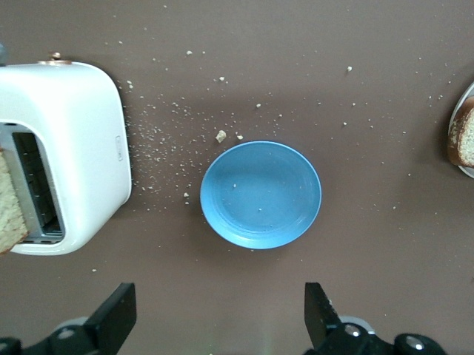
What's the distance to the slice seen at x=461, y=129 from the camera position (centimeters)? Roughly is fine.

From the lens, the slice seen at x=461, y=129 is about 40cm away.

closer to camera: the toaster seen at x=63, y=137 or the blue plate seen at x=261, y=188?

The toaster seen at x=63, y=137 and the blue plate seen at x=261, y=188 differ in depth, and the closer of them is the toaster.

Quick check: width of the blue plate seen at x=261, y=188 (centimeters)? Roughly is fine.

The breadth of the blue plate seen at x=261, y=188 is about 19cm.

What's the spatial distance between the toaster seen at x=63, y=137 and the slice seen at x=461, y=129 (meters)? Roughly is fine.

The vector from the toaster seen at x=63, y=137 to the slice seen at x=461, y=129 has a length of 0.51m.

